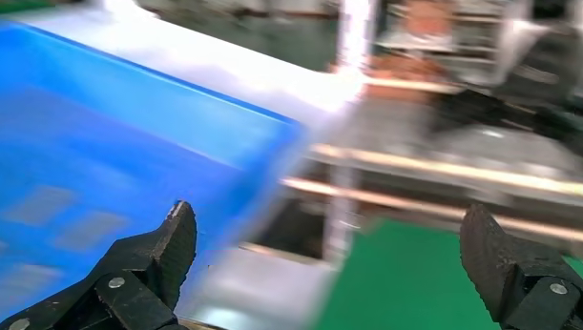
Input: How far is point 418,145 away from point 337,304, in mm? A rough figure will do.
Output: The distance separating point 418,145 and point 337,304 is roughly 657 millimeters.
Input: what is distance of point 299,279 to the camera
[mm] A rough figure will do.
Output: From the viewpoint of this photo, point 299,279 is 851 millimeters away.
Input: Let me know the depth of point 337,304. [mm] A rough figure will do.
Output: Measured from the camera, point 337,304 is 645 millimeters away.
Input: If I'm looking through this camera, how far away is point 48,234, in mm? A rough figure will do.
Output: The range from the camera to point 48,234 is 314 millimeters.
Input: Tell me the distance between the camera and point 418,145. [mm] A rough figure will do.
Output: The depth of point 418,145 is 1167 millimeters.
